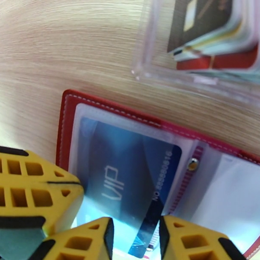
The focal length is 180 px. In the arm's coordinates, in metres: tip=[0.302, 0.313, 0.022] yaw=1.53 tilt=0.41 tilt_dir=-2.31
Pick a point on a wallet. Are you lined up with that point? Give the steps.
Wallet: pixel (69, 128)
Where the gripper would land: (140, 219)
Gap right in the picture ≈ -0.046 m
Gap up in the picture ≈ 0.049 m
Picture right, in the arm's axes = (cos(yaw), sin(yaw)) = (cos(1.53), sin(1.53)) = (0.041, 0.999)
Picture up, in the arm's axes = (-sin(yaw), cos(yaw)) = (-0.999, 0.041)
Move = gap right · picture right + gap up · picture up = -0.046 · (0.041, 0.999) + 0.049 · (-0.999, 0.041) = (-0.051, -0.044) m
Target = tip + move = (0.302, 0.313) + (-0.051, -0.044) = (0.251, 0.269) m
Length of the move = √((-0.051)² + (-0.044)²) = 0.067 m
Lined up (within 0.02 m)? 0.067 ≥ 0.02, so no
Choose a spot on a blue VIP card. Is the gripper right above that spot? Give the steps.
Blue VIP card: pixel (124, 171)
Where the gripper would land: (140, 219)
Gap right in the picture ≈ -0.009 m
Gap up in the picture ≈ 0.030 m
Picture right, in the arm's axes = (cos(yaw), sin(yaw)) = (cos(1.53), sin(1.53)) = (0.041, 0.999)
Picture up, in the arm's axes = (-sin(yaw), cos(yaw)) = (-0.999, 0.041)
Move = gap right · picture right + gap up · picture up = -0.009 · (0.041, 0.999) + 0.030 · (-0.999, 0.041) = (-0.030, -0.008) m
Target = tip + move = (0.302, 0.313) + (-0.030, -0.008) = (0.272, 0.305) m
Length of the move = √((-0.030)² + (-0.008)²) = 0.031 m
Lined up (within 0.02 m)? 0.031 ≥ 0.02, so no
